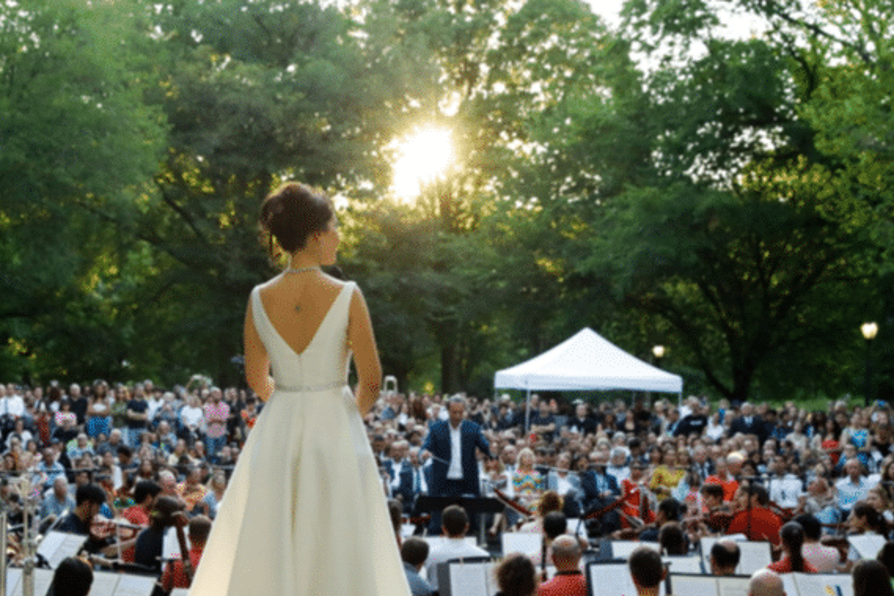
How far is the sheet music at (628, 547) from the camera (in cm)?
905.5
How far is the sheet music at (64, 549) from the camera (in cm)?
943.0
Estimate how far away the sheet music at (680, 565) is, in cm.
852.3
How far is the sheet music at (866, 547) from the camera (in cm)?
925.8
